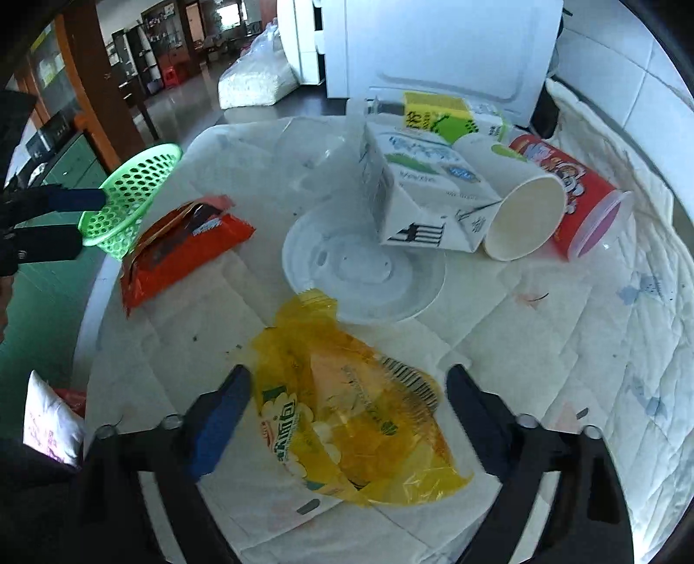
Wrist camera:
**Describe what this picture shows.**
A gripper reaches toward a crumpled yellow plastic wrapper on a quilted white cloth, with cups, a carton, a round plastic lid and a red wrapper nearby.

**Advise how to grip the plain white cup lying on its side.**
Grip it gently to avoid crushing it.

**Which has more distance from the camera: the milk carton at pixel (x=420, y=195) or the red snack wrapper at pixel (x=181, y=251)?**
The red snack wrapper

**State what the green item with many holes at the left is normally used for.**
It is a basket normally used for holding, rinsing or draining things.

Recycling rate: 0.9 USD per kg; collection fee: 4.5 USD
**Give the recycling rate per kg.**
0.9 USD per kg

